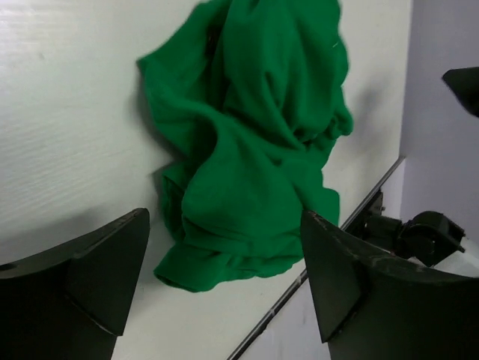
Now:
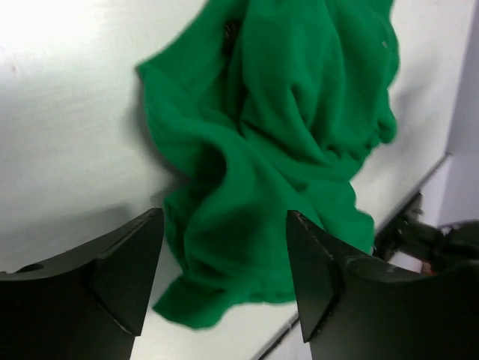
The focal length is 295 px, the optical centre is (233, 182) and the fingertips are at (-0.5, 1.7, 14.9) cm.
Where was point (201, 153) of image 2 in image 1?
[195, 129]
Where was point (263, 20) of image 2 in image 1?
[239, 25]
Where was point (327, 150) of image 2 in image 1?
[296, 133]
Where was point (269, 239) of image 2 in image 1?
[253, 204]
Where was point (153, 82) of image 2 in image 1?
[153, 71]
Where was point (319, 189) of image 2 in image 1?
[292, 164]
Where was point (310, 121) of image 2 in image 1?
[281, 106]
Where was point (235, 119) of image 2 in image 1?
[219, 106]
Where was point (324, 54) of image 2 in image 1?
[289, 52]
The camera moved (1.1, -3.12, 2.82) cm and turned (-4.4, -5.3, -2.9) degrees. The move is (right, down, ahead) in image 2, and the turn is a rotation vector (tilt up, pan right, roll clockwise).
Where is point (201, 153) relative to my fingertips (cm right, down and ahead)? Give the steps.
Match in image 1: (195, 129)
Lens distortion: small
Corrected for the turn = (195, 129) rotated by (4.4, 5.3, 2.9) degrees = (225, 105)
Shift in y = 105 - 153 = -48 px
Pixels from centre = 105 - 182 = -77 px
Depth = (focal length * move down - pixels from centre * move ahead) / shift = (295 * (-3.12) - (-77) * 2.82) / (-48) = (-920.4 - (-217.14)) / (-48) = -703.26 / (-48) = 14.7 cm
Right of the camera = (x - centre x) * depth / focal length = (201 - 233) * 14.7 / 295 = -1.6 cm
Down from the camera = (y - centre y) * depth / focal length = (153 - 182) * 14.7 / 295 = -1.4 cm
From the fingertips = (right, down, depth) - fingertips = (-1.6, -1.4, 14.7) - (-0.5, 1.7, 14.9) = (-1.1, -3.1, -0.2) cm
Between the fingers? no
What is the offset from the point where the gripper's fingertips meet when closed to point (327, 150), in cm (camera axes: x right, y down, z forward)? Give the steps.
Match in image 1: (296, 133)
Lens distortion: small
Corrected for the turn = (296, 133) rotated by (4.4, 5.3, 2.9) degrees = (330, 112)
Shift in y = 112 - 150 = -38 px
Pixels from centre = 112 - 182 = -70 px
Depth = (focal length * move down - pixels from centre * move ahead) / shift = (295 * (-3.12) - (-70) * 2.82) / (-38) = (-920.4 - (-197.4)) / (-38) = -723 / (-38) = 19.0 cm
Right of the camera = (x - centre x) * depth / focal length = (327 - 233) * 19.0 / 295 = 6.1 cm
Down from the camera = (y - centre y) * depth / focal length = (150 - 182) * 19.0 / 295 = -2.1 cm
From the fingertips = (right, down, depth) - fingertips = (6.1, -2.1, 19.0) - (-0.5, 1.7, 14.9) = (6.6, -3.8, 4.1) cm
Between the fingers? no
